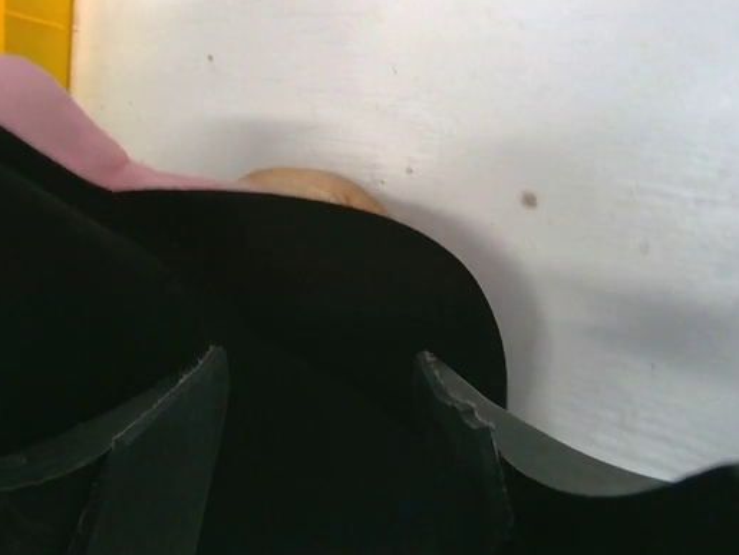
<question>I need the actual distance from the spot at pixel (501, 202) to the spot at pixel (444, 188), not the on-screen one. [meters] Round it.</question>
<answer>0.03 m</answer>
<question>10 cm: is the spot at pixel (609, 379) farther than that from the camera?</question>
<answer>yes</answer>
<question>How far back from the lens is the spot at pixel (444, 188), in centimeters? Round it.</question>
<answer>24 cm</answer>
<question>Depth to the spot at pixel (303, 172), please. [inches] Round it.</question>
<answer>11 in</answer>
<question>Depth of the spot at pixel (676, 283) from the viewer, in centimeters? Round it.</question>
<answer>19 cm</answer>
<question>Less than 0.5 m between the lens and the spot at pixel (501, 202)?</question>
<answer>yes</answer>
